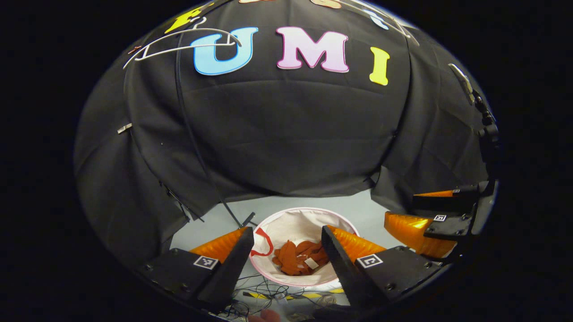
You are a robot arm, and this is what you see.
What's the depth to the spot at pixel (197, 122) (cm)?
57.8

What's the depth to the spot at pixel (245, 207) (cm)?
116.7

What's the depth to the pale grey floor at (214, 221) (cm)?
111.4

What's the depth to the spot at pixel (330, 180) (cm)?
96.6

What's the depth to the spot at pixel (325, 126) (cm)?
67.1

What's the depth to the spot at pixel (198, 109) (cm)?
53.7

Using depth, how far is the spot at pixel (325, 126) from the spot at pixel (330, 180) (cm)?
46.5

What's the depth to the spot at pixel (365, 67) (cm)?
46.7

